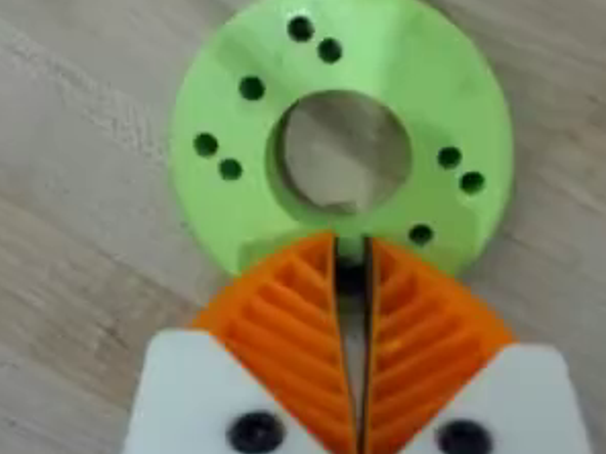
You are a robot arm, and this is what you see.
> does the camera sit more than 100 millimetres from point x=480, y=105
[a] Yes [b] No
[a]
> Camera-to-point x=244, y=43 range?
[a] 391 millimetres [b] 97 millimetres [c] 787 millimetres [d] 194 millimetres
[d]
> What's the distance from my viewpoint to point x=187, y=199?
[a] 423 millimetres [b] 94 millimetres [c] 199 millimetres [d] 898 millimetres
[c]
> From the camera, how far is point x=224, y=189?
[a] 198 millimetres [b] 96 millimetres [c] 47 millimetres [d] 23 millimetres
[a]
> Which is nearer to the camera, would you say: point x=484, y=54 or point x=170, y=440?
[a] point x=170, y=440 [b] point x=484, y=54
[a]
> how far apart point x=480, y=105 and point x=170, y=440
[a] 112 millimetres [b] 245 millimetres [c] 166 millimetres
[a]
> What's the depth of point x=142, y=11 in this frame?
[a] 431 millimetres [b] 214 millimetres
[b]
> Please compute the straight-line distance between point x=244, y=43 and point x=142, y=11.
[a] 22 millimetres [b] 38 millimetres [c] 64 millimetres [d] 109 millimetres
[b]
